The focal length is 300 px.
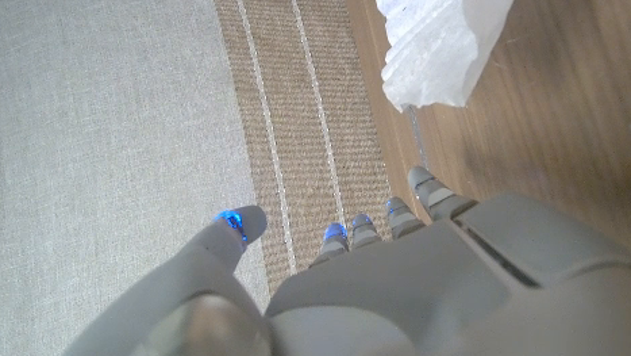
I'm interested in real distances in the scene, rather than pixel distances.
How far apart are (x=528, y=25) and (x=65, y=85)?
81.1 centimetres

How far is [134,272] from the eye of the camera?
0.619 meters

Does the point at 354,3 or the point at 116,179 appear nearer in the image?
the point at 354,3

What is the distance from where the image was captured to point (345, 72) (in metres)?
0.601

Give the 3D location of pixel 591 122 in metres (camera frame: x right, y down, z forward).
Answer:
(0.096, -0.018, 0.095)

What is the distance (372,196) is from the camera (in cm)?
57.7

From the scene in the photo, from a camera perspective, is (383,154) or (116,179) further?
(116,179)

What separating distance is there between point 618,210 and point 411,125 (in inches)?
9.50

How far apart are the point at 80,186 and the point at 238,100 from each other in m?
0.339

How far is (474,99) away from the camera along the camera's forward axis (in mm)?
173

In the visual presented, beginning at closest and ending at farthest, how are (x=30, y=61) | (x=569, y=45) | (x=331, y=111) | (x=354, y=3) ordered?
(x=569, y=45), (x=354, y=3), (x=331, y=111), (x=30, y=61)

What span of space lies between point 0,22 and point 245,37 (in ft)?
1.649

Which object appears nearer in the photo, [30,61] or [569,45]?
[569,45]

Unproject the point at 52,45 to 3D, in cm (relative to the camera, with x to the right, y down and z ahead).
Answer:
(-53.0, -25.0, 67.5)

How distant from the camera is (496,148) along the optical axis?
0.160m

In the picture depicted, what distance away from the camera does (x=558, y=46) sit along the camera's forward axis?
10.1 centimetres

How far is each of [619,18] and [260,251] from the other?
0.578m

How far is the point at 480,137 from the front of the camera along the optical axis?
0.176m

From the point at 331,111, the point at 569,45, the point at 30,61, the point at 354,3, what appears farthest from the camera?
the point at 30,61

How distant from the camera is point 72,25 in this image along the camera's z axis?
67.4cm

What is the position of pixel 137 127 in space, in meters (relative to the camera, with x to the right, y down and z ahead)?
(-0.348, -0.093, 0.642)

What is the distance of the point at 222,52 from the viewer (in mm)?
635

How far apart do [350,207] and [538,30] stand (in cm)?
48.3
